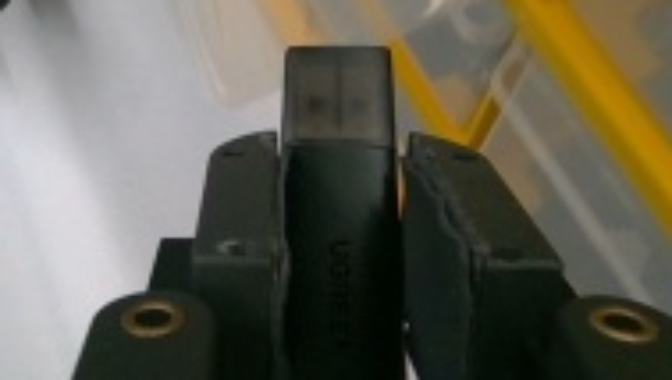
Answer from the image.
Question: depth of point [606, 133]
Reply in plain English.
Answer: In camera coordinates, point [606, 133] has a depth of 18.7 centimetres.

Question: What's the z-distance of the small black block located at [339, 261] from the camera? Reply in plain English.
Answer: Along the camera's viewing axis, the small black block located at [339, 261] is 8.9 centimetres out.

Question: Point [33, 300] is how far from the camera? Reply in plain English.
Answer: From the lens, point [33, 300] is about 37.6 centimetres away.

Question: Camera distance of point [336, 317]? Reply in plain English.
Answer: The distance from the camera to point [336, 317] is 8.7 centimetres.

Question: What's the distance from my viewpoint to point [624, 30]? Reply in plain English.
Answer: Point [624, 30] has a depth from the camera of 17.7 centimetres.

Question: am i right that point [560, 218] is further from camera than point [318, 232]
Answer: yep

